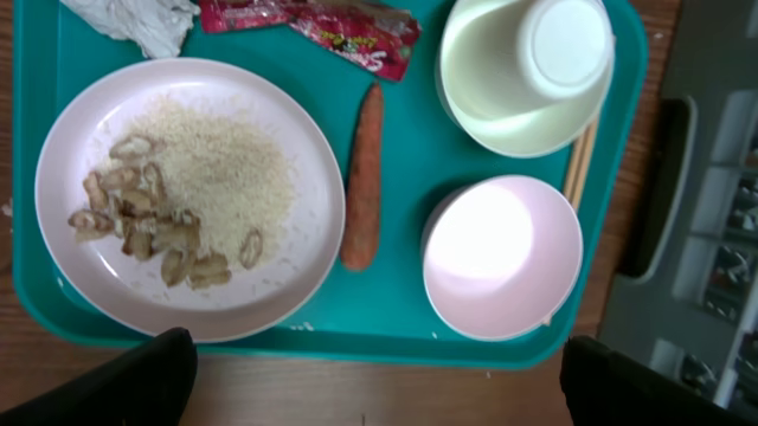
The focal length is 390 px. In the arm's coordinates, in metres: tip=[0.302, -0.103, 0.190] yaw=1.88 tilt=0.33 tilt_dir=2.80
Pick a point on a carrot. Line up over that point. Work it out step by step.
Carrot: at (364, 181)
Going straight down, the gripper lands at: (325, 212)
Error right in the image ~ 0.026 m
Error up in the image ~ 0.022 m
Image right, in the arm's axes = (cos(yaw), sin(yaw)) = (cos(1.88), sin(1.88)) = (-0.304, 0.953)
Image up, in the arm's axes = (-sin(yaw), cos(yaw)) = (-0.953, -0.304)
Move = error right * image right + error up * image up = 0.026 * (-0.304, 0.953) + 0.022 * (-0.953, -0.304) = (-0.029, 0.018) m
Target = tip + move = (0.302, -0.103) + (-0.029, 0.018) = (0.273, -0.085) m
Distance to move = sqrt((-0.029)**2 + 0.018**2) = 0.034 m
Lined up before moving (within 0.02 m)? 0.034 >= 0.02, so no
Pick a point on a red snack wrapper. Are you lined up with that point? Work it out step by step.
Red snack wrapper: at (370, 31)
Going straight down, the gripper lands at: (325, 212)
Error right in the image ~ 0.028 m
Error up in the image ~ 0.118 m
Image right, in the arm's axes = (cos(yaw), sin(yaw)) = (cos(1.88), sin(1.88)) = (-0.304, 0.953)
Image up, in the arm's axes = (-sin(yaw), cos(yaw)) = (-0.953, -0.304)
Move = error right * image right + error up * image up = 0.028 * (-0.304, 0.953) + 0.118 * (-0.953, -0.304) = (-0.121, -0.009) m
Target = tip + move = (0.302, -0.103) + (-0.121, -0.009) = (0.181, -0.112) m
Distance to move = sqrt((-0.121)**2 + (-0.009)**2) = 0.121 m
Lined up (within 0.02 m)? 0.121 >= 0.02, so no
